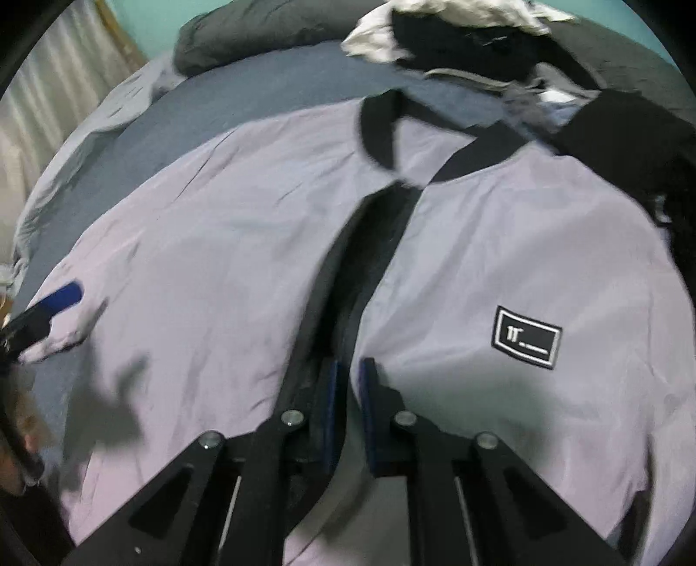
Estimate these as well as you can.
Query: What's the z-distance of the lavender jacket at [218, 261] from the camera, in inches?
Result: About 5.6 inches.
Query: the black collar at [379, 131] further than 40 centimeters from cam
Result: No.
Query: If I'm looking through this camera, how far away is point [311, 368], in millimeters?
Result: About 109 millimeters.
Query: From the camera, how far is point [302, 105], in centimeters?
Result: About 25.8 centimeters.
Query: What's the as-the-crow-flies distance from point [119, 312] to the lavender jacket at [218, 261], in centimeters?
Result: About 10.1 centimeters.
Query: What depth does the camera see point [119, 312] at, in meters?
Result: About 0.146 meters.
